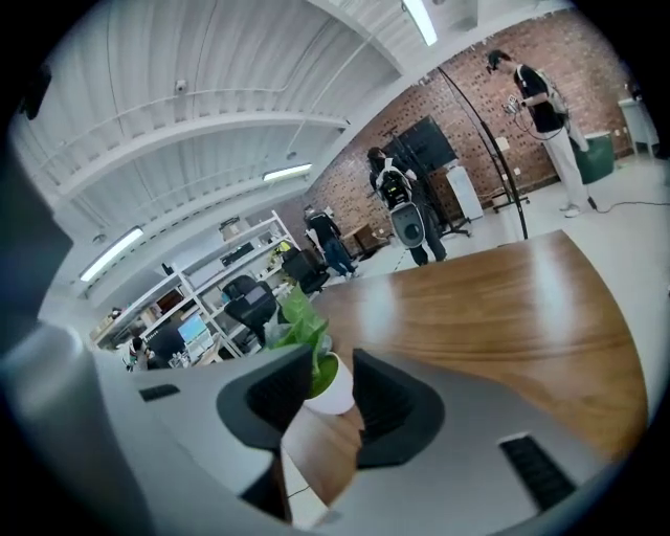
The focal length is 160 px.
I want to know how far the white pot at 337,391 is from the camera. Approx. 0.210 m
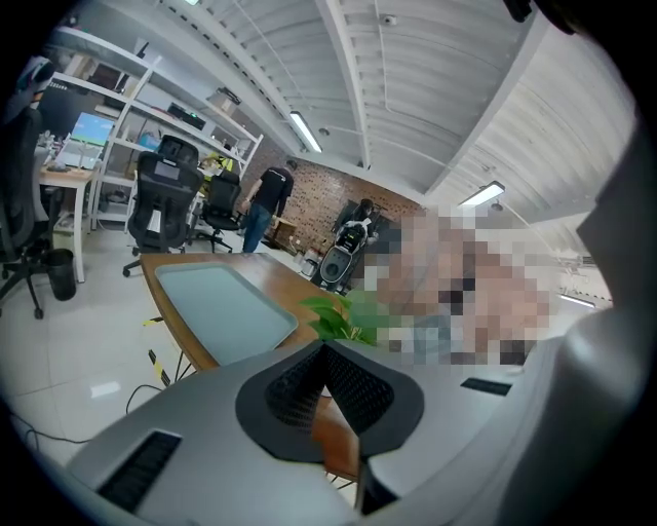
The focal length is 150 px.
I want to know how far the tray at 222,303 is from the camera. Approx. 0.333 m
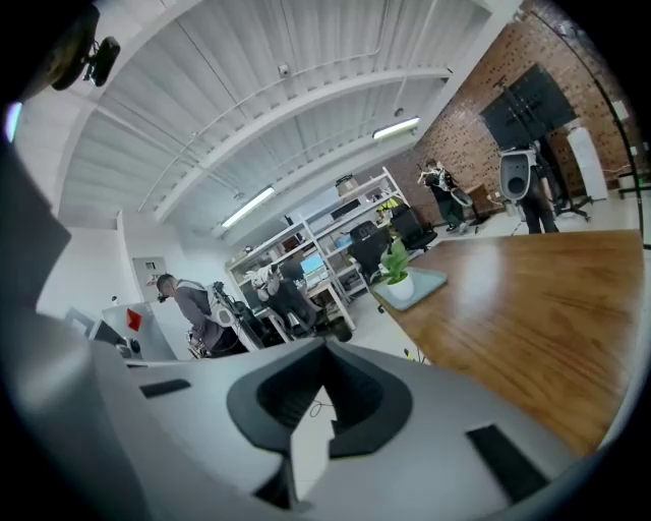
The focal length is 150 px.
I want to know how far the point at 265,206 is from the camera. Approx. 3.491 m
